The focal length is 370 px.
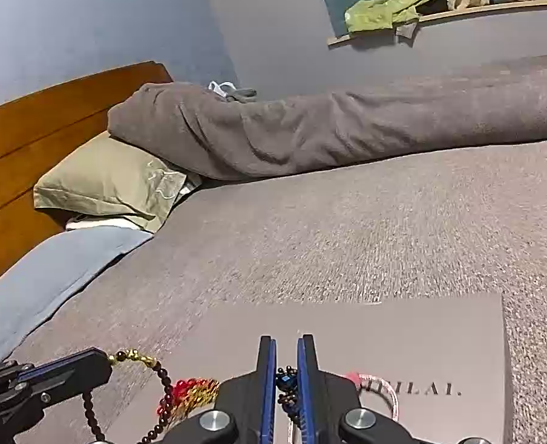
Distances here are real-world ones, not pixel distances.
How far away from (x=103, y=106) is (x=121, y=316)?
1.095 metres

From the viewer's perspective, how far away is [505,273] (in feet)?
1.002

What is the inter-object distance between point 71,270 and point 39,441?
481mm

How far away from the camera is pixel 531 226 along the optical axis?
35.2 centimetres

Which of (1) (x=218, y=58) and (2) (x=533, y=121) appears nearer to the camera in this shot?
(2) (x=533, y=121)

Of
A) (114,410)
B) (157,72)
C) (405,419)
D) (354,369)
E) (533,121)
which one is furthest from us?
(157,72)

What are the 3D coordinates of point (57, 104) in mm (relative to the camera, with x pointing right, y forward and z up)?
(-781, 1148, 447)

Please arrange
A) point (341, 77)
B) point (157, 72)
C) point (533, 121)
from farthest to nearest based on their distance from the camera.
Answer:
point (341, 77)
point (157, 72)
point (533, 121)

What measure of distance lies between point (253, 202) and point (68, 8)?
1356 millimetres

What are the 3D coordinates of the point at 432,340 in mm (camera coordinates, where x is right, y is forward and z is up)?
(107, 225, -78)

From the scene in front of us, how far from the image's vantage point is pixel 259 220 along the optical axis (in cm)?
69.5

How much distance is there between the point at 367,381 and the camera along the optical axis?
8.46 inches

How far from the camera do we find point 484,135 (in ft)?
2.032

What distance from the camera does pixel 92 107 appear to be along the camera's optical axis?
4.187 feet

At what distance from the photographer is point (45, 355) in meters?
0.486

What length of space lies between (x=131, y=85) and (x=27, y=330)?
120.1 centimetres

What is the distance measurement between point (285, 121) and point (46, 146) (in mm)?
818

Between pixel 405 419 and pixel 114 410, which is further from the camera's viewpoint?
pixel 114 410

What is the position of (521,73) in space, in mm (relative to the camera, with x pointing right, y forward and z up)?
(576, 686, 369)

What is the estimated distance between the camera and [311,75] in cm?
217.3

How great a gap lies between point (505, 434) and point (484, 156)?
55.4 cm

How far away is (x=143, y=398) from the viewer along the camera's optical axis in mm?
281

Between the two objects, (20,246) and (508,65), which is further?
(20,246)
